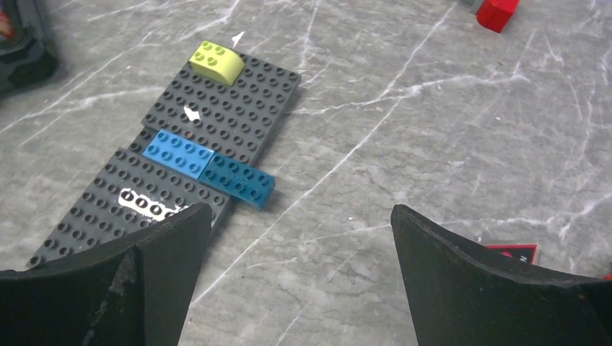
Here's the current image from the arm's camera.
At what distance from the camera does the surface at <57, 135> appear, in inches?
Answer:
about 13.3 in
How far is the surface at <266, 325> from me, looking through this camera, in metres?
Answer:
about 0.272 m
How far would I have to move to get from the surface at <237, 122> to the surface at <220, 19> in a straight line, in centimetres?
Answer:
about 17.7 cm
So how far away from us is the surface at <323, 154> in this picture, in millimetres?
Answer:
about 340 mm
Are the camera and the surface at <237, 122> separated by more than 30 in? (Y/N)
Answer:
N
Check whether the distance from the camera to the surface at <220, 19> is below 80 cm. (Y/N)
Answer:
Y
